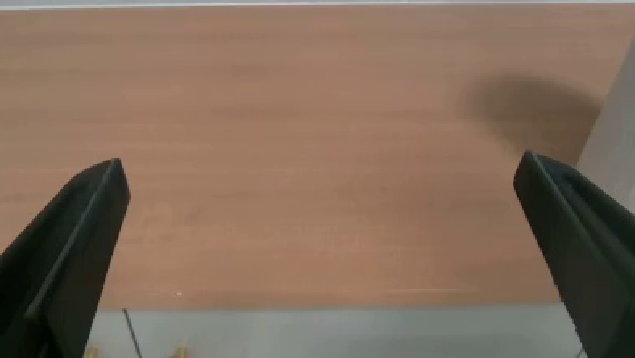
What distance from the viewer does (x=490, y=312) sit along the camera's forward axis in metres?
0.41

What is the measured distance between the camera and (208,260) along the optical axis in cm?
38.2

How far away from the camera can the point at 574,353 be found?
46.0 cm

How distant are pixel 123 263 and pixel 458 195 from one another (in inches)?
10.86

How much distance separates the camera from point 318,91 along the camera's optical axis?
23.27 inches

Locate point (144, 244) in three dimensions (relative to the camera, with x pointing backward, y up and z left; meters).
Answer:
(-0.393, -0.050, 0.133)

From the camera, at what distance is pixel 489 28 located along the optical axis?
0.76m

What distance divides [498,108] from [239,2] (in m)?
0.44

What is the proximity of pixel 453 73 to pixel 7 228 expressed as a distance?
49.9 cm

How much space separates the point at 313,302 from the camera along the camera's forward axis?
367 millimetres

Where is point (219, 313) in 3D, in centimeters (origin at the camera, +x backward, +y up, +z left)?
(-38.9, -10.1, 7.4)

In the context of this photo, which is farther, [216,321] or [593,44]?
[593,44]

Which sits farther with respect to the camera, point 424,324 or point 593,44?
point 593,44

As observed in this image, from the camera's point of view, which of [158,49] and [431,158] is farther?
[158,49]

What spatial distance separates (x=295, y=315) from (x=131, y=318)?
12.4 cm

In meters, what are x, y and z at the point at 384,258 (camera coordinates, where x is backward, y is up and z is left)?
(-0.391, -0.059, -0.049)

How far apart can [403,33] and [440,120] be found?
230 mm

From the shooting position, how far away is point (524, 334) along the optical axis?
43.2cm

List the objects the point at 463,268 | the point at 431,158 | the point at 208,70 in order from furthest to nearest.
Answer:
the point at 208,70, the point at 431,158, the point at 463,268

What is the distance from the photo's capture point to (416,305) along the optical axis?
37.6 cm

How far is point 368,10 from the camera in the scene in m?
0.80

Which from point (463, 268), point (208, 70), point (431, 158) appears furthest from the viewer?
point (208, 70)

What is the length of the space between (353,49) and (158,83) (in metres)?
0.25
